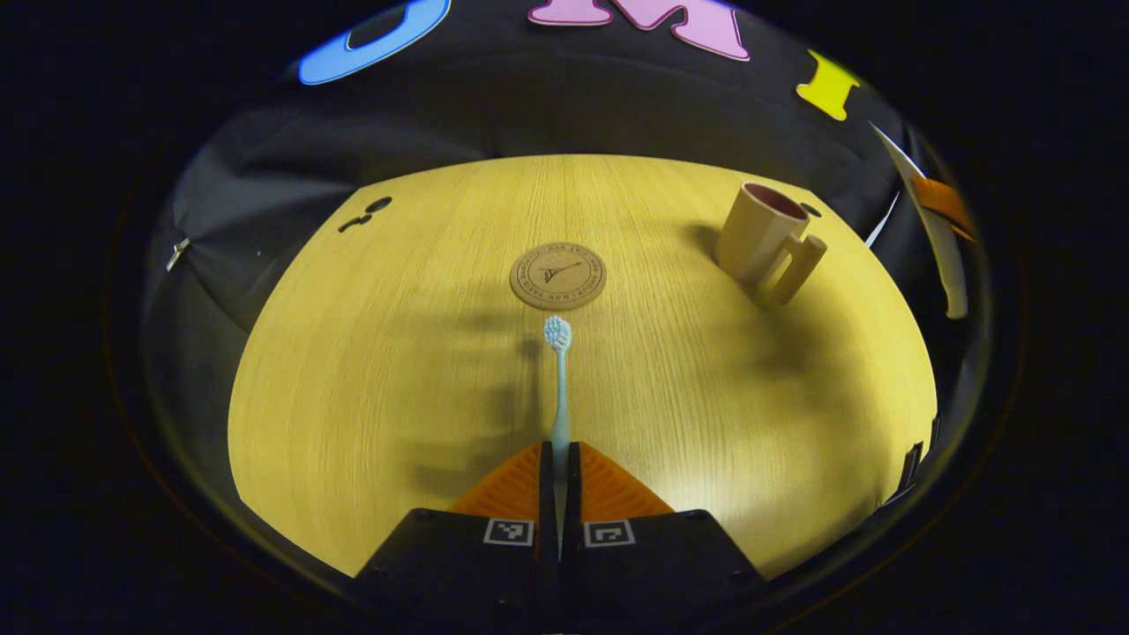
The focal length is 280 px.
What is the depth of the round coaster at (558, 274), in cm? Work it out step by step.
True size ≈ 8.8 cm
Opposite edges: (510, 276), (605, 276)
Apparent size = 605 − 510 = 95 px
Depth = focal length × true size / apparent size = 280 × 8.8 / 95 = 25.9 cm
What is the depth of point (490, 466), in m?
0.160
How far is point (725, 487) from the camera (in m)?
0.140
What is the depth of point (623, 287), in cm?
24.4
